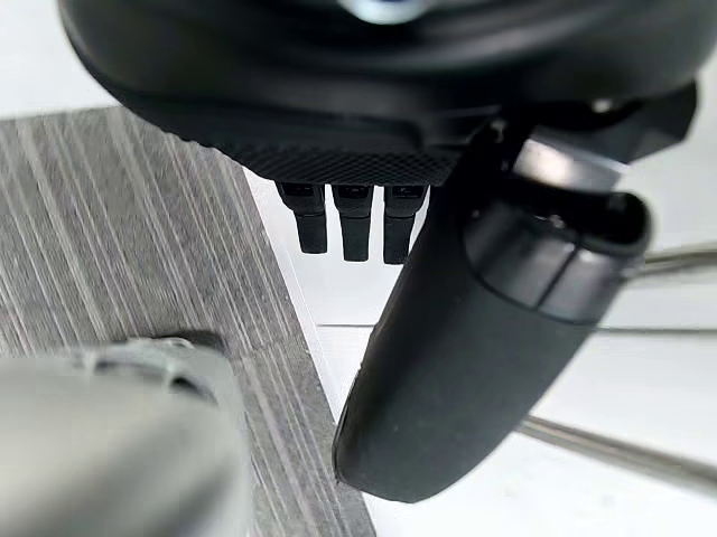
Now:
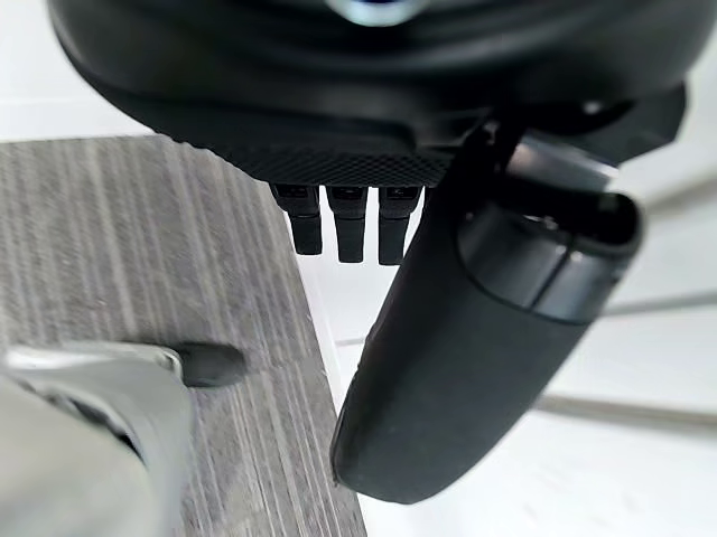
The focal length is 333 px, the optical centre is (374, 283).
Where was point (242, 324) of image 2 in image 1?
[217, 311]
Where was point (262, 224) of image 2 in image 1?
[227, 202]
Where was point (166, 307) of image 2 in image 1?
[133, 299]
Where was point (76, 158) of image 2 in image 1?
[10, 142]
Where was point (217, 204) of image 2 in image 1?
[174, 183]
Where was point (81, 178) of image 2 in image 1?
[18, 164]
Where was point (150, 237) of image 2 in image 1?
[104, 226]
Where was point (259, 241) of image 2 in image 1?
[225, 221]
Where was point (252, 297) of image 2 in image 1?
[224, 281]
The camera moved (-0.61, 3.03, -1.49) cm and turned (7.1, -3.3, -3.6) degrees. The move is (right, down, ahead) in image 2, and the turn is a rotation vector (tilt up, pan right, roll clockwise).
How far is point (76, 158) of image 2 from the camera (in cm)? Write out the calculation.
Same point in image 1: (10, 142)
Lens distortion: too large to triangulate
Estimated depth ≈ 56.3 cm
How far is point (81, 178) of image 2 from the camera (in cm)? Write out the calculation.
Same point in image 1: (18, 164)
Lens distortion: too large to triangulate
Estimated depth ≈ 56.0 cm
